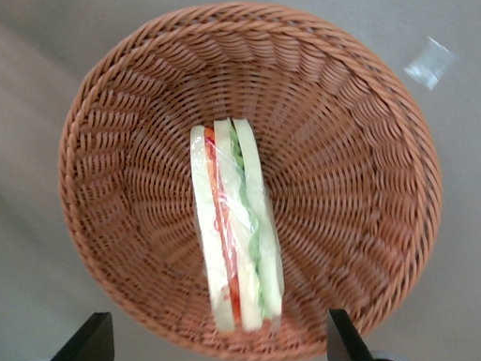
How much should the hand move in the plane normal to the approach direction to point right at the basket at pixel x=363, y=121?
right 105 millimetres and up 79 millimetres
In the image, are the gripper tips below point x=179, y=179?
yes
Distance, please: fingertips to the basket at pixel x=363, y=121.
186 millimetres
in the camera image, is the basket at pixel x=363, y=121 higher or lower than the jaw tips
higher
